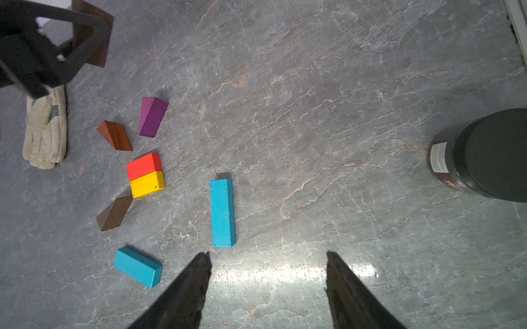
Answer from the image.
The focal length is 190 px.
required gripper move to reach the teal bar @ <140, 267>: 206 millimetres left / 196 millimetres down / 135 millimetres forward.
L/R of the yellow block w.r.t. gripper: Left.
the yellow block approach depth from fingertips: 195 millimetres.
